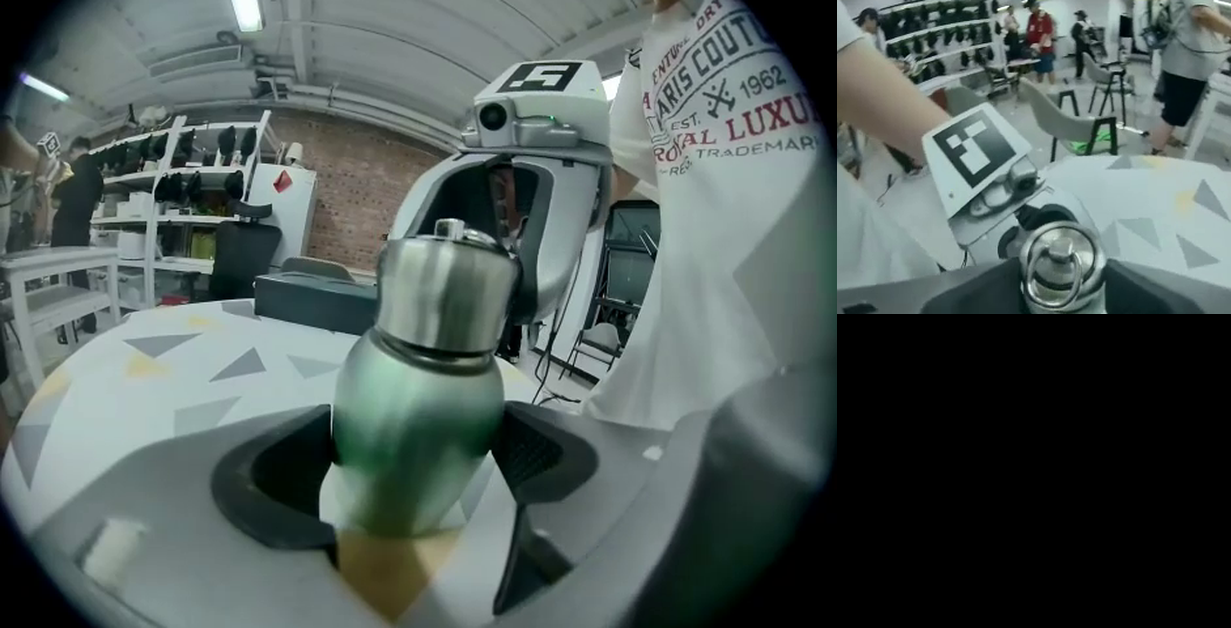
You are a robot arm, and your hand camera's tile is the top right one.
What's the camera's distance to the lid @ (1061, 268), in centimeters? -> approx. 9.6 centimeters
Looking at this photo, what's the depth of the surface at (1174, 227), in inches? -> approx. 7.8 inches
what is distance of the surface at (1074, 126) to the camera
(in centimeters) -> approx. 74.6 centimeters
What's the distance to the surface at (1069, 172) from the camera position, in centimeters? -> approx. 34.7 centimeters
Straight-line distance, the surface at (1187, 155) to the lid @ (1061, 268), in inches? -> approx. 53.5 inches
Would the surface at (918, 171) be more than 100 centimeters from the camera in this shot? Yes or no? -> yes
